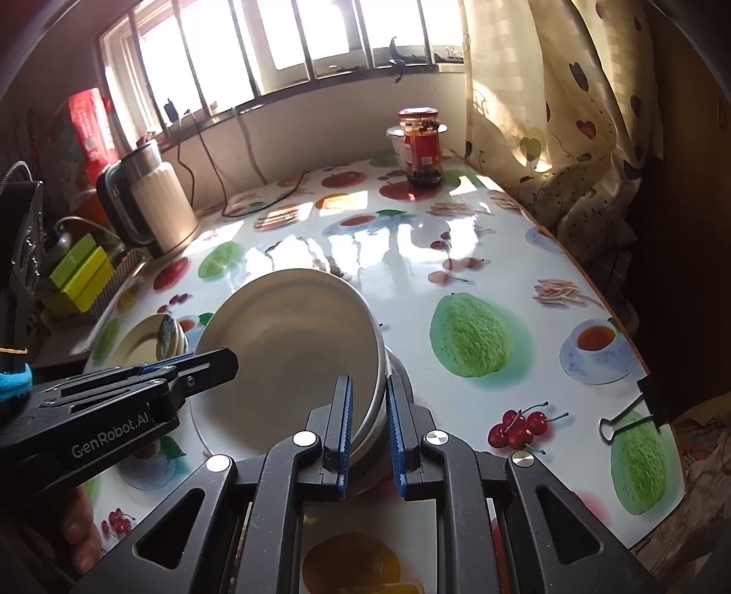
pixel (566, 296) z distance from camera: 0.233 metres
distance camera to pixel (262, 484): 0.057 metres
pixel (605, 337) range from camera: 0.192 metres
farther target (pixel (192, 318), pixel (479, 133)): pixel (479, 133)
d(pixel (185, 104), pixel (262, 484)): 0.847 metres
3D dist pixel (192, 318) to pixel (591, 429): 0.440 metres
farther target (pixel (185, 104), pixel (591, 429)): pixel (185, 104)
point-to-point distance pixel (479, 133)–pixel (605, 337): 0.502 metres
